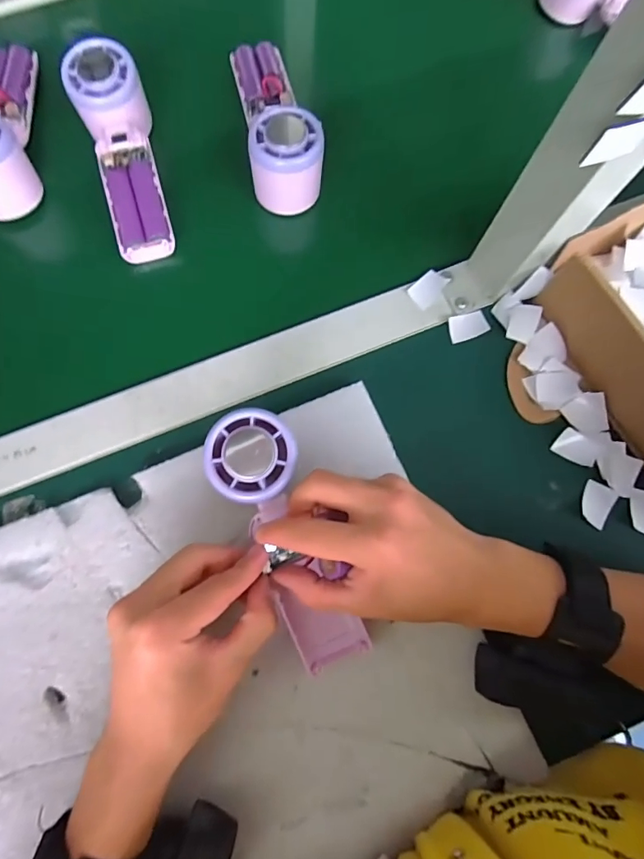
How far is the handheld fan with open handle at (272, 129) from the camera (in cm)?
38.5
